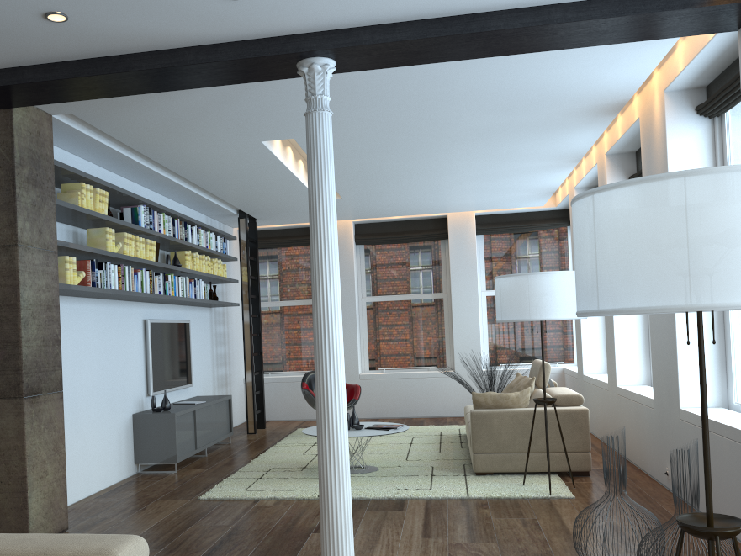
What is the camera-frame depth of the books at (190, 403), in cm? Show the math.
Opposite edges: (174, 402), (204, 403)
Actual size across the view ≈ 34.7 cm
Size in pixels = sqrt((204 - 174)^2 + (403 - 402)^2) = 30 px
Focal length ≈ 750 px
Depth = focal length * actual size / size in pixels = 750 * 34.7 / 30 = 867.5 cm
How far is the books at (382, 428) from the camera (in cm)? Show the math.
Opposite edges: (364, 427), (400, 427)
Actual size across the view ≈ 34.1 cm
Size in pixels = 400 - 364 = 36 px
Depth = focal length * actual size / size in pixels = 750 * 34.1 / 36 = 710.4 cm
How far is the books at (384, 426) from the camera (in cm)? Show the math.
Opposite edges: (367, 426), (404, 425)
Actual size across the view ≈ 35.0 cm
Size in pixels = sqrt((404 - 367)^2 + (426 - 425)^2) = 37 px
Depth = focal length * actual size / size in pixels = 750 * 35.0 / 37 = 709.5 cm
